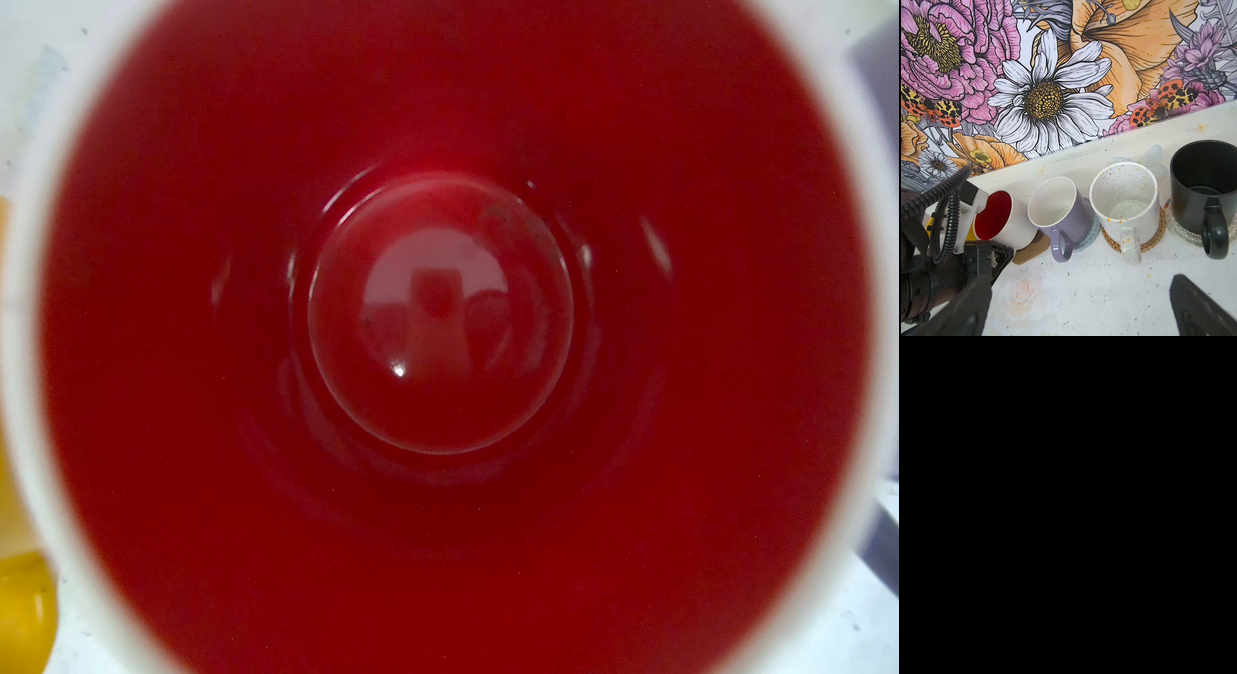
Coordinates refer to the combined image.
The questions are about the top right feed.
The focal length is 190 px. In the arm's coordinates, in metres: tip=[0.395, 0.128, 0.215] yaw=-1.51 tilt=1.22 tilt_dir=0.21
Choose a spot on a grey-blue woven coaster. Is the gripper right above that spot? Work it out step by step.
Grey-blue woven coaster: pixel (1090, 232)
Going straight down, the gripper lands at: (1139, 326)
Error right in the image ~ -0.059 m
Error up in the image ~ 0.130 m
Image right, in the arm's axes = (cos(yaw), sin(yaw)) = (cos(-1.51), sin(-1.51)) = (0.061, -0.998)
Image up, in the arm's axes = (-sin(yaw), cos(yaw)) = (0.998, 0.061)
Move = error right * image right + error up * image up = -0.059 * (0.061, -0.998) + 0.130 * (0.998, 0.061) = (0.126, 0.067) m
Target = tip + move = (0.395, 0.128) + (0.126, 0.067) = (0.521, 0.195) m
Distance to move = sqrt(0.126**2 + 0.067**2) = 0.143 m
Lined up (within 0.02 m)? 0.143 >= 0.02, so no
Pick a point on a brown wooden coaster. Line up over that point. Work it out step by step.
Brown wooden coaster: pixel (1032, 250)
Going straight down, the gripper lands at: (1139, 326)
Error right in the image ~ -0.178 m
Error up in the image ~ 0.118 m
Image right, in the arm's axes = (cos(yaw), sin(yaw)) = (cos(-1.51), sin(-1.51)) = (0.061, -0.998)
Image up, in the arm's axes = (-sin(yaw), cos(yaw)) = (0.998, 0.061)
Move = error right * image right + error up * image up = -0.178 * (0.061, -0.998) + 0.118 * (0.998, 0.061) = (0.107, 0.185) m
Target = tip + move = (0.395, 0.128) + (0.107, 0.185) = (0.502, 0.313) m
Distance to move = sqrt(0.107**2 + 0.185**2) = 0.214 m
Lined up to begin with (within 0.02 m)? 0.214 >= 0.02, so no
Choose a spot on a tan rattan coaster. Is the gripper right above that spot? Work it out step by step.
Tan rattan coaster: pixel (1150, 245)
Going straight down, the gripper lands at: (1139, 326)
Error right in the image ~ 0.037 m
Error up in the image ~ 0.092 m
Image right, in the arm's axes = (cos(yaw), sin(yaw)) = (cos(-1.51), sin(-1.51)) = (0.061, -0.998)
Image up, in the arm's axes = (-sin(yaw), cos(yaw)) = (0.998, 0.061)
Move = error right * image right + error up * image up = 0.037 * (0.061, -0.998) + 0.092 * (0.998, 0.061) = (0.094, -0.031) m
Target = tip + move = (0.395, 0.128) + (0.094, -0.031) = (0.489, 0.097) m
Distance to move = sqrt(0.094**2 + (-0.031)**2) = 0.099 m
Lined up (within 0.02 m)? 0.099 >= 0.02, so no
